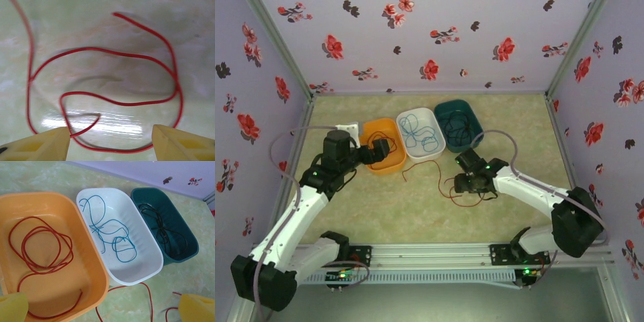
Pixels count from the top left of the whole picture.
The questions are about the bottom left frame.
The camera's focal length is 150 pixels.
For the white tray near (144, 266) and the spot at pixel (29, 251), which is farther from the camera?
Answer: The white tray near (144, 266) lies farther out.
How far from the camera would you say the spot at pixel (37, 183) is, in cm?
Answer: It's roughly 39.1 cm from the lens.
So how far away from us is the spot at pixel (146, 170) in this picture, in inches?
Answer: Roughly 23.7 in from the viewpoint.
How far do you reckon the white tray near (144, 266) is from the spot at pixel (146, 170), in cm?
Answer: ~40.6 cm
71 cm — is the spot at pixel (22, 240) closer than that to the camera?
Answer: Yep
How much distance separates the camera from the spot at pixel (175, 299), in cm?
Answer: Its depth is about 41.0 cm.
